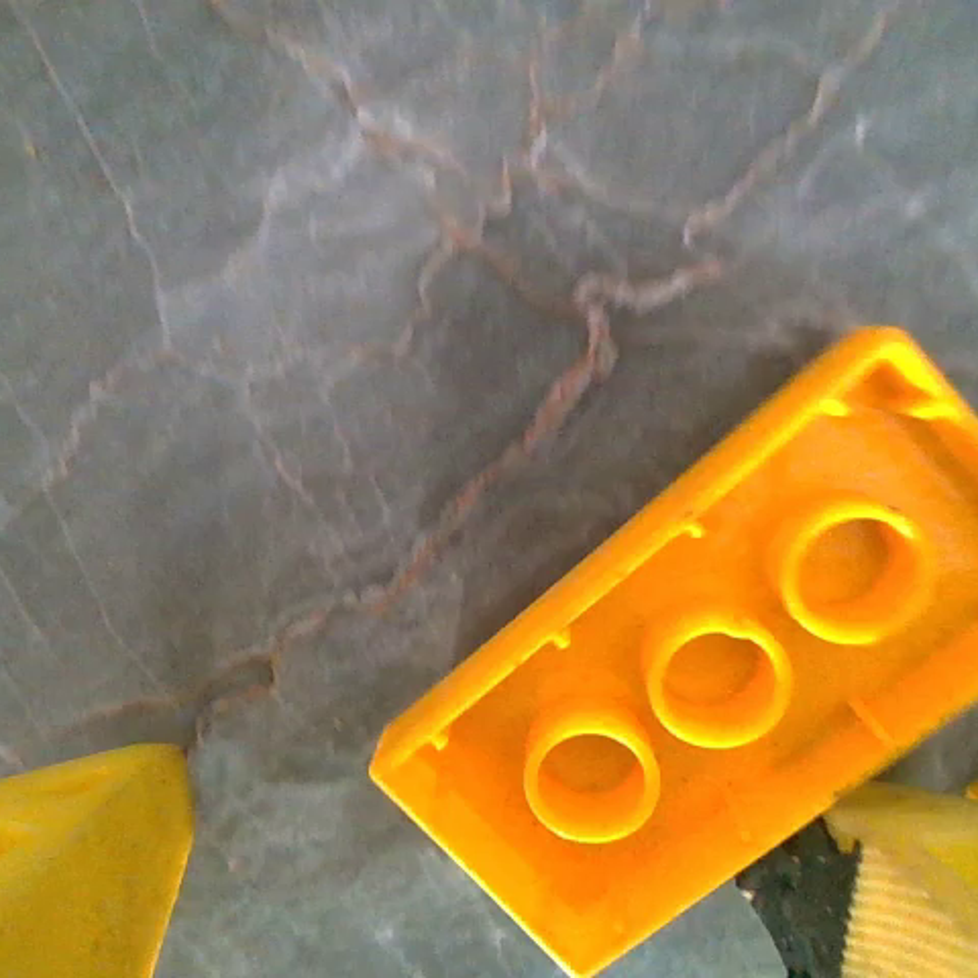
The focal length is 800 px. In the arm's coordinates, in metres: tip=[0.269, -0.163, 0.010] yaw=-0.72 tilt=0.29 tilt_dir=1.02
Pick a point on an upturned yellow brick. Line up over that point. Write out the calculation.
Upturned yellow brick: at (740, 653)
Going straight down, the gripper lands at: (464, 787)
Gap right in the image ~ 0.028 m
Gap up in the image ~ 0.021 m
Image right, in the arm's axes = (cos(yaw), sin(yaw)) = (cos(-0.72), sin(-0.72)) = (0.752, -0.659)
Image up, in the arm's axes = (-sin(yaw), cos(yaw)) = (0.659, 0.752)
Move = gap right * image right + gap up * image up = 0.028 * (0.752, -0.659) + 0.021 * (0.659, 0.752) = (0.035, -0.003) m
New position = tip + move = (0.269, -0.163) + (0.035, -0.003) = (0.304, -0.166) m
Length of the move = sqrt(0.035**2 + (-0.003)**2) = 0.035 m
Lined up to begin with (within 0.02 m)? 0.035 >= 0.02, so no
